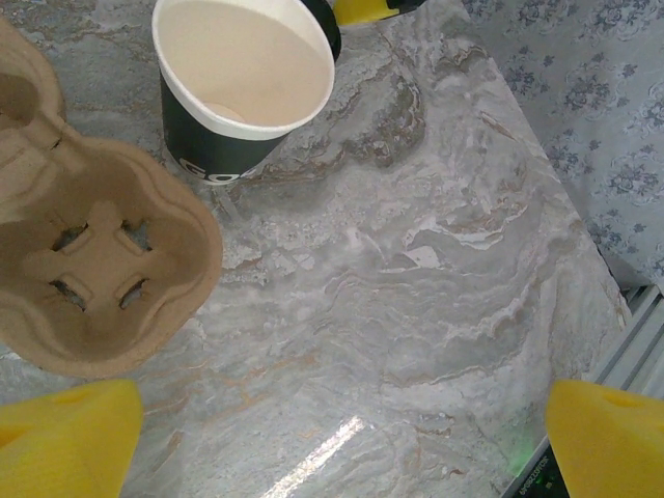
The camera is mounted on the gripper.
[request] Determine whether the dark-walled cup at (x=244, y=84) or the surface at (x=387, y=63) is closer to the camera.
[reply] dark-walled cup at (x=244, y=84)
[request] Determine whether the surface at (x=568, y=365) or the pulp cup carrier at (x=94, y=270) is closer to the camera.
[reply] pulp cup carrier at (x=94, y=270)
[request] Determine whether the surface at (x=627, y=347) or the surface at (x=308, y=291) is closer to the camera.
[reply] surface at (x=308, y=291)
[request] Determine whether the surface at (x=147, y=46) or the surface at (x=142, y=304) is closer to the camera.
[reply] surface at (x=142, y=304)
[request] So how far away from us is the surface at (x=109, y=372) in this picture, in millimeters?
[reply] 184
